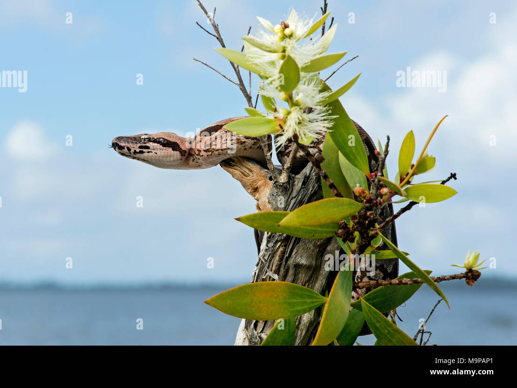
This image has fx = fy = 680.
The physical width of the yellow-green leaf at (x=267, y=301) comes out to 2.6 cm.
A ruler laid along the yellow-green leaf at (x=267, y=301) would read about 8.3 cm.
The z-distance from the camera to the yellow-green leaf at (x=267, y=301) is 47.0 cm.
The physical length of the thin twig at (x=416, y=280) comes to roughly 8.9 cm.
